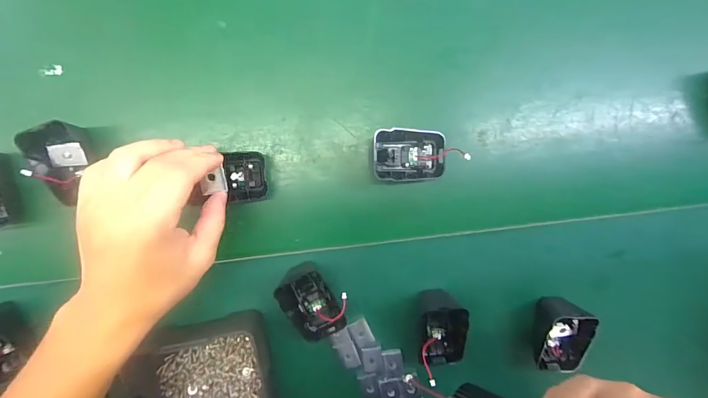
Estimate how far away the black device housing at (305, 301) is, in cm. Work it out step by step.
Opposite edges: (289, 269), (336, 332)
True span: about 7.3 cm
Span in pixels = sqrt((336 - 289)^2 + (332 - 269)^2) = 79 px
Focal length: about 360 px
Depth = focal length * true span / span in pixels = 360 * 7.3 / 79 = 33.3 cm
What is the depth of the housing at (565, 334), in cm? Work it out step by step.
Opposite edges: (563, 297), (563, 373)
True span: about 7.4 cm
Span in pixels = 373 - 297 = 76 px
Depth = focal length * true span / span in pixels = 360 * 7.4 / 76 = 35.1 cm
